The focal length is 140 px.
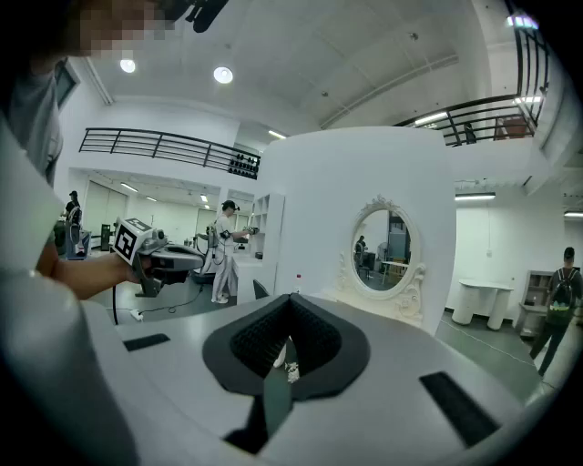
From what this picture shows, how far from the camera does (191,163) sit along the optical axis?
303.4cm

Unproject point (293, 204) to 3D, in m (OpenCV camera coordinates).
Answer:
(0.011, -0.358, 1.882)

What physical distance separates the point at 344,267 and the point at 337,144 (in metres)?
1.22

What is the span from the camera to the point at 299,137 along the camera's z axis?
2040 mm

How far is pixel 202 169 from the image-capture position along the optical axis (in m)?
3.19

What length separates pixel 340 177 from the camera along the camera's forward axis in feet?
3.98

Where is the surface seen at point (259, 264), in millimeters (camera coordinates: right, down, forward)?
(-514, 520, 2033)

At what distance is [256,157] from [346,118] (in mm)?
3643

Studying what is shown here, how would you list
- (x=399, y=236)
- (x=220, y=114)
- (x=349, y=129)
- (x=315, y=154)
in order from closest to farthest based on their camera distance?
(x=399, y=236) → (x=349, y=129) → (x=315, y=154) → (x=220, y=114)

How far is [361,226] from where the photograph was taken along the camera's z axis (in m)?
1.01

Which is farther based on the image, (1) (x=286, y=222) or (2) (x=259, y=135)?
(2) (x=259, y=135)

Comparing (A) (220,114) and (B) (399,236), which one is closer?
(B) (399,236)

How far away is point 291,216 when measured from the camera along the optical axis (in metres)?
1.89

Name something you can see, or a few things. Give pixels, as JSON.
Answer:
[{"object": "mirror", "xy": [387, 251]}]

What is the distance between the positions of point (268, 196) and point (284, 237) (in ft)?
2.32

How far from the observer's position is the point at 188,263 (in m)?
0.23

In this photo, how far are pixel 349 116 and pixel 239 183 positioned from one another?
182.30 inches

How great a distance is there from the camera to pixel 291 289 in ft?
5.50
